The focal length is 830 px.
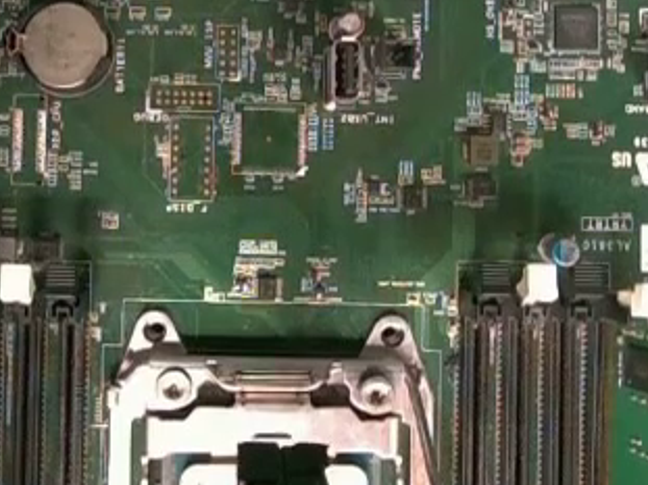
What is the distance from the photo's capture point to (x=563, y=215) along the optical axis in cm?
20.5

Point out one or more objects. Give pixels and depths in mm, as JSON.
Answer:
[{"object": "coin battery", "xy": [69, 42], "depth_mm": 183}, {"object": "green motherboard", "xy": [203, 67], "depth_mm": 193}, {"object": "cpu cover", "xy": [263, 398], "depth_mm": 194}]

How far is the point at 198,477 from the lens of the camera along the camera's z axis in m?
0.19

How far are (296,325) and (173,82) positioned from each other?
0.212 feet

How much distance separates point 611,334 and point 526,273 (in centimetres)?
2.9

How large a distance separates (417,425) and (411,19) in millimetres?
96

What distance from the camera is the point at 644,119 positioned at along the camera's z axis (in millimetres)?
206

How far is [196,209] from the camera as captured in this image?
0.20m

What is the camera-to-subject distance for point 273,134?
19.6cm

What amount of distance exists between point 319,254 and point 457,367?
1.65 inches

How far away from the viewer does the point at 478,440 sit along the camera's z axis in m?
0.20

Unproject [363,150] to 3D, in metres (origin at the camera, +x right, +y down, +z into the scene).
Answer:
(0.009, -0.022, 0.199)

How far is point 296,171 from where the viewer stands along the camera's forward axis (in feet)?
0.65

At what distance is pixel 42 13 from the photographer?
0.18m

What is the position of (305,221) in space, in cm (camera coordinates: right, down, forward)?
(-0.5, -0.5, 19.8)
